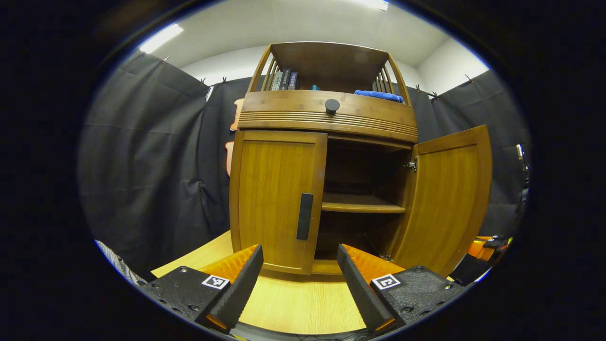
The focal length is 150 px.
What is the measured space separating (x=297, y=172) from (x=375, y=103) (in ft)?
1.097

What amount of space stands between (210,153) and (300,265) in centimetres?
106.2

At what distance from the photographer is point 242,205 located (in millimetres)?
417

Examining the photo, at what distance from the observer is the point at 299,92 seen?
396 mm

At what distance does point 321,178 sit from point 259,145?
19.9cm

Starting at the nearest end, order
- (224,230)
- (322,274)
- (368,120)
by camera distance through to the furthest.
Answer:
(368,120), (322,274), (224,230)

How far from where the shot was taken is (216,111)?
3.330ft

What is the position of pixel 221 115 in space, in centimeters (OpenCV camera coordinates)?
(-65.6, -53.0, 101.9)

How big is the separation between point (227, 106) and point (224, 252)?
3.814 ft

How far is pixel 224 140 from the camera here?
1021 millimetres

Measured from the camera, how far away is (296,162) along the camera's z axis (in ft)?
1.309

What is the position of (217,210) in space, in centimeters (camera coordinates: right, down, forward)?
(-68.2, 34.2, 104.9)

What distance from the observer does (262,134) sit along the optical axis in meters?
0.403

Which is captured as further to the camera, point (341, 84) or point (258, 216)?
point (341, 84)

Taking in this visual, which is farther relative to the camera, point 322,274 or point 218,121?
point 218,121

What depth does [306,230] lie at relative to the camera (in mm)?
376

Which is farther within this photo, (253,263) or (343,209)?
(343,209)

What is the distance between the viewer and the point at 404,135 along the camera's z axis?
0.364 m

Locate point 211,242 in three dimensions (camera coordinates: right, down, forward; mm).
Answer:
(-472, 410, 611)

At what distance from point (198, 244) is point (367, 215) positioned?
1.234 metres

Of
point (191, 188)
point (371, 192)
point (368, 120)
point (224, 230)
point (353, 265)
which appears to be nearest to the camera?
point (353, 265)

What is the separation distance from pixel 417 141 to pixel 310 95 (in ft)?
1.177

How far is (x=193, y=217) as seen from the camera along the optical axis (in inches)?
34.36
